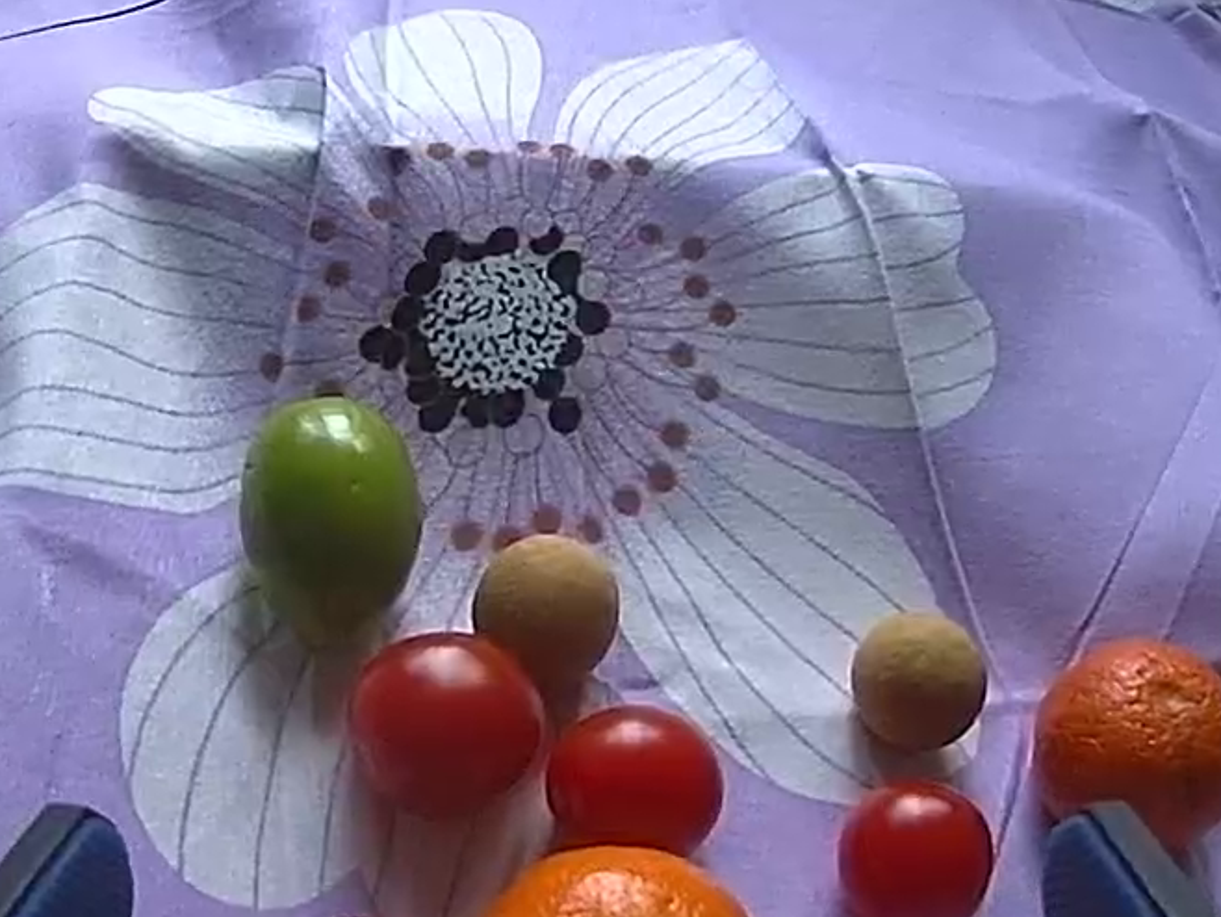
Mirror this picture across its vertical midline: is the green fruit @ (327, 511) now right or left of centre? Answer in JSON. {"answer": "right"}
Which side of the image has the green fruit @ (327, 511) in it, left or right? Answer in JSON. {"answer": "left"}
